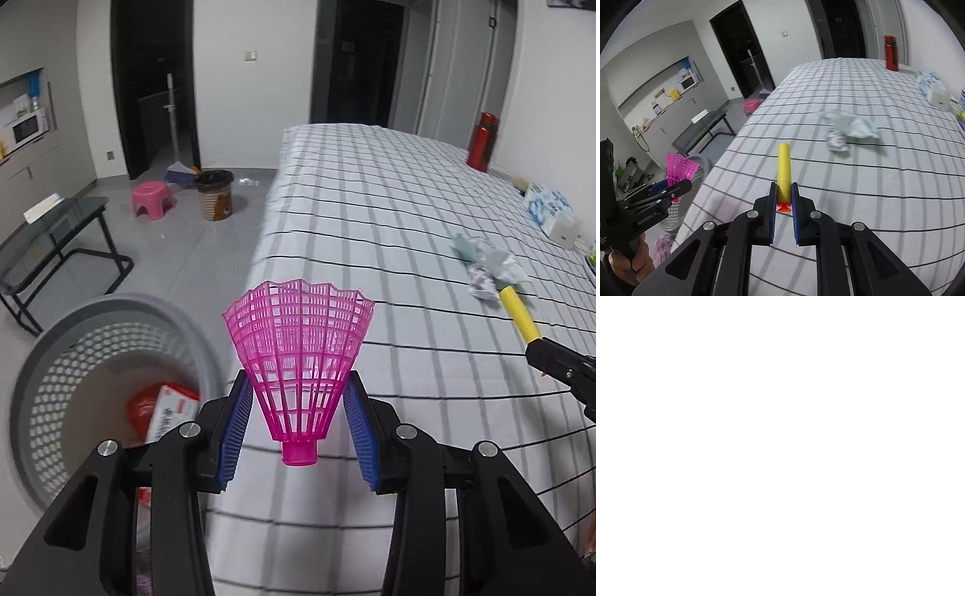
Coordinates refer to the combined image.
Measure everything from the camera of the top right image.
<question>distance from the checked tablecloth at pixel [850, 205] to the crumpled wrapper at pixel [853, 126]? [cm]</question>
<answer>I'd say 11.9 cm.</answer>
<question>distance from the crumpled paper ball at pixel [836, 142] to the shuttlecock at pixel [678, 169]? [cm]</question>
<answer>I'd say 23.5 cm.</answer>
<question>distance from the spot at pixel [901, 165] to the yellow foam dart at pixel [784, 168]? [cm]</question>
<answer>I'd say 18.2 cm.</answer>
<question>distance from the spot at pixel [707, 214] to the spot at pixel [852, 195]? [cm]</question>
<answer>I'd say 22.7 cm.</answer>
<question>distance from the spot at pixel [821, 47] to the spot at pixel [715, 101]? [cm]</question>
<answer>I'd say 229.3 cm.</answer>
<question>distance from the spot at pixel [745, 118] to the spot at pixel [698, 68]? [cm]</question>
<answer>I'd say 160.8 cm.</answer>
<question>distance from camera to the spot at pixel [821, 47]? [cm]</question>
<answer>It's roughly 161.6 cm from the lens.</answer>
